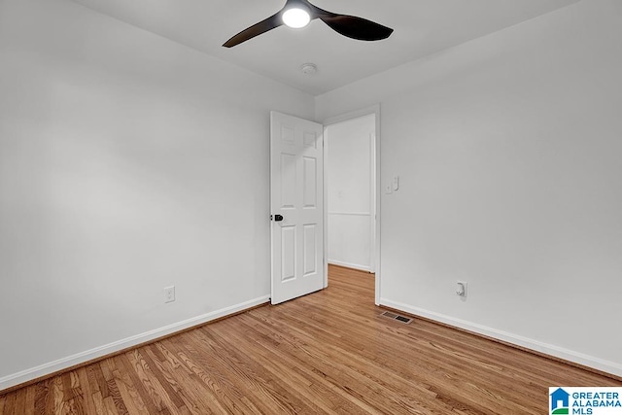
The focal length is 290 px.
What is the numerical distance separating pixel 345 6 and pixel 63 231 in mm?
2416

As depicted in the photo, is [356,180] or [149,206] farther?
[356,180]

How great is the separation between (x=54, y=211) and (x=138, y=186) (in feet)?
1.72

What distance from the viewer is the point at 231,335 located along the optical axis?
2445mm

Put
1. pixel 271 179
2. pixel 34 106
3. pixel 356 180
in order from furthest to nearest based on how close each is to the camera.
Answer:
pixel 356 180 → pixel 271 179 → pixel 34 106

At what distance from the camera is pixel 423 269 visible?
2.76 m

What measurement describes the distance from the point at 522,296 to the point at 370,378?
4.39 feet

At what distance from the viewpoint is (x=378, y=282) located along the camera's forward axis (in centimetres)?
310

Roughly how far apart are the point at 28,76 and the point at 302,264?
273 cm

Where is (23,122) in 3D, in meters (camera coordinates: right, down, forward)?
(-1.76, -0.52, 1.80)

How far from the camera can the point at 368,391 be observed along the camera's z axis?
1.73m

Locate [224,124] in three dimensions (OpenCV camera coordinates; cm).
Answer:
(-82, -78, 279)

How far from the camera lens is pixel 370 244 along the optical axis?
4547mm

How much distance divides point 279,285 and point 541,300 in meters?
2.28

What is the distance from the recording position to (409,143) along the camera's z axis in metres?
2.82

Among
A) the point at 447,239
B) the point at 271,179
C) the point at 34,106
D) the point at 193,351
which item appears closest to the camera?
the point at 34,106

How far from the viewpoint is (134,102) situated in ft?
7.36

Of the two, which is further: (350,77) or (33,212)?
(350,77)

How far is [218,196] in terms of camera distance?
9.04 feet

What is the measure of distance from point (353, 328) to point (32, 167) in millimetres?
2588

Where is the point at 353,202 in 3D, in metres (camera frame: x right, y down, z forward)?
(0.70, -0.08, 4.86)

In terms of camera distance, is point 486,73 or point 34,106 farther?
point 486,73

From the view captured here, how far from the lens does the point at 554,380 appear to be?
1.82m
